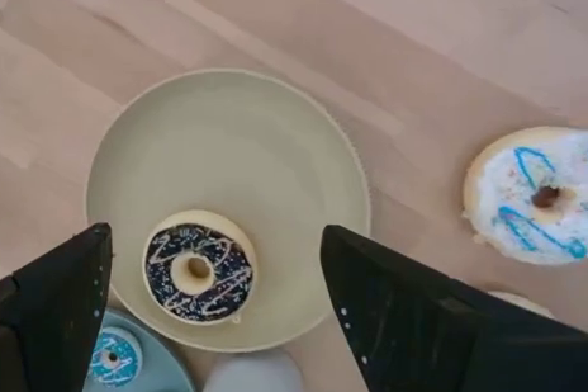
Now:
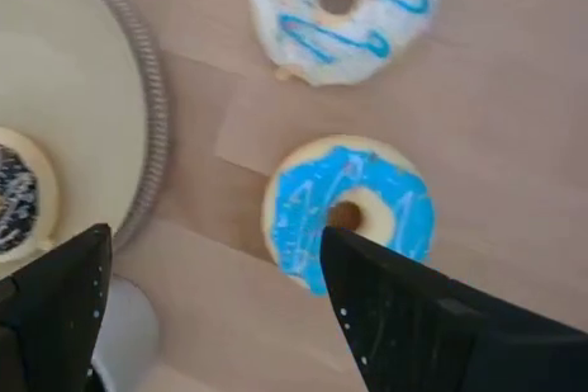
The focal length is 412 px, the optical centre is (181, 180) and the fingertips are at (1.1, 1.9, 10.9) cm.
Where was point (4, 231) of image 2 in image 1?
[212, 306]
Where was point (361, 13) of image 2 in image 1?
[567, 220]
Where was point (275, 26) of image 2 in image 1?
[496, 212]
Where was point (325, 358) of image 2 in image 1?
out of view
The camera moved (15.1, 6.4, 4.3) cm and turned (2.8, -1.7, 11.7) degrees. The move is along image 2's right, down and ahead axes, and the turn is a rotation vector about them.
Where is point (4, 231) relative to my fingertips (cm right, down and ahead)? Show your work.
Match in image 1: (212, 306)
Lens distortion: small
Without the rotation = (212, 306) rotated by (-2.8, 1.7, -11.7) degrees = (252, 318)
Disparity in x = 252 - 4 = 248 px
Pixels from centre = 252 - 181 = 71 px
Depth = (focal length × move right - pixels from centre × move ahead) / disparity = (412 × 15.1 - 71 × 4.3) / 248 = (6221.2 - 305.3) / 248 = 5915.9 / 248 = 23.9 cm
Right of the camera = (x - centre x) × depth / focal length = (4 - 181) × 23.9 / 412 = -10.3 cm
Down from the camera = (y - centre y) × depth / focal length = (231 - 180) × 23.9 / 412 = 3.0 cm
From the fingertips = (right, down, depth) - fingertips = (-10.3, 3.0, 23.9) - (1.1, 1.9, 10.9) = (-11.4, 1.1, 13.0) cm
Between the fingers? no
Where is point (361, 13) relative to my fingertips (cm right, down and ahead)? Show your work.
Match in image 1: (567, 220)
Lens distortion: small
Without the rotation = (567, 220) rotated by (-2.8, 1.7, -11.7) degrees = (593, 159)
Disparity in x = 593 - 361 = 232 px
Pixels from centre = 593 - 181 = 412 px
Depth = (focal length × move right - pixels from centre × move ahead) / disparity = (412 × 15.1 - 412 × 4.3) / 232 = (6221.2 - 1771.6) / 232 = 4449.6 / 232 = 19.2 cm
Right of the camera ≈ 8.5 cm
Down from the camera ≈ -7.9 cm
From the fingertips = (right, down, depth) - fingertips = (8.5, -7.9, 19.2) - (1.1, 1.9, 10.9) = (7.4, -9.8, 8.3) cm
Between the fingers? no
